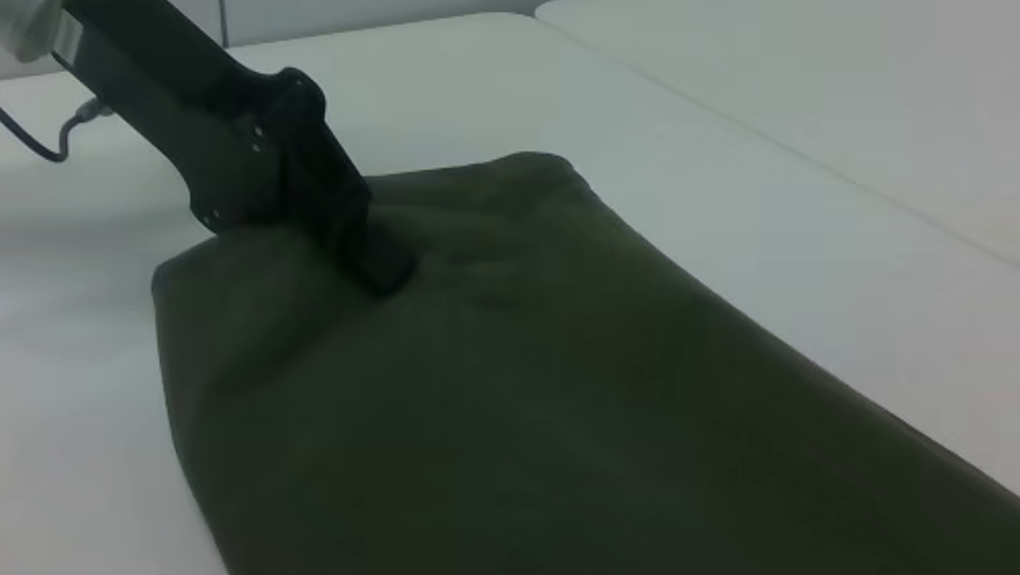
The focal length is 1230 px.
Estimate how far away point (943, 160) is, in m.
0.590
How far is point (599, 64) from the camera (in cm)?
74.0
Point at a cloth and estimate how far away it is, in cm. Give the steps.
Pixel: (544, 447)
Endpoints: (168, 399), (861, 399)
Apparent size = 861 - 168 = 693 px
True size ≈ 22.9 cm
Distance from the camera = focal length · true size / apparent size = 1230 · 22.9 / 693 = 40.6 cm
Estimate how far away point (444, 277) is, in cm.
48.4
